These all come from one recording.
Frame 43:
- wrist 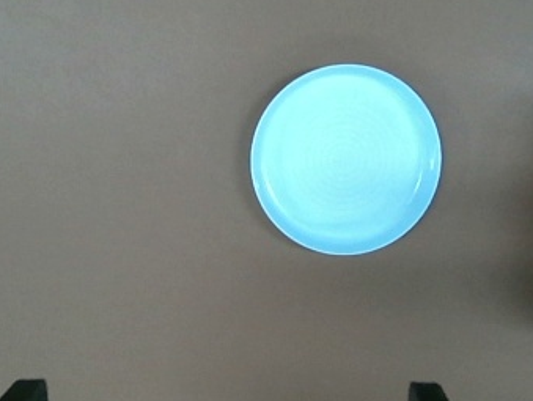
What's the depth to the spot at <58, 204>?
60.4 cm
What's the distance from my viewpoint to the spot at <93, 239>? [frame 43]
61.0 cm
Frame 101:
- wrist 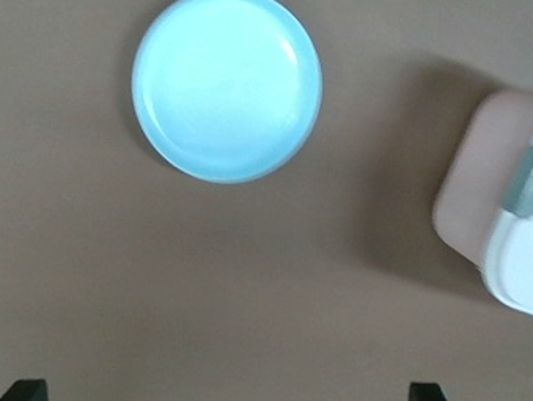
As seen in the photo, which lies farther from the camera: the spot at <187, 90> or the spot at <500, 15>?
the spot at <500, 15>
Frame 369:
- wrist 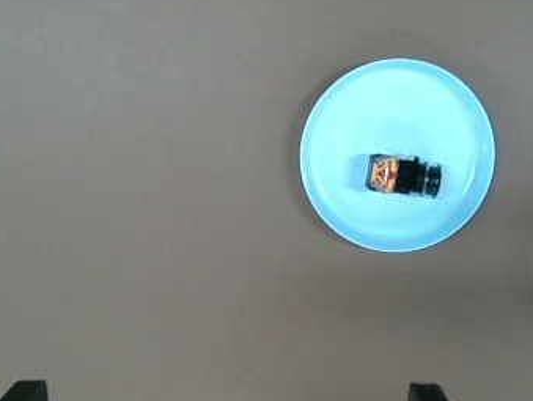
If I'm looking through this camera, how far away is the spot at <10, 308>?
63.1 cm
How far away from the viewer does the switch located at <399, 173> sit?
56.8 cm
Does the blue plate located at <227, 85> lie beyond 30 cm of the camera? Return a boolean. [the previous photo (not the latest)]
true
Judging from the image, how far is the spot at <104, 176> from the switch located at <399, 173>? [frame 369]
29.0 cm
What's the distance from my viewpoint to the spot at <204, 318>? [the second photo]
66.8 cm
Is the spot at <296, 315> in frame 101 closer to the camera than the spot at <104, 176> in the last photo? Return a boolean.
false
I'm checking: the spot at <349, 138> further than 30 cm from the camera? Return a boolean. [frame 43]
true
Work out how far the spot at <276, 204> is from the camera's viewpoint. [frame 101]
65.7 cm
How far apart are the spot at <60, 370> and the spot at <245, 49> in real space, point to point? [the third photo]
38.2 cm
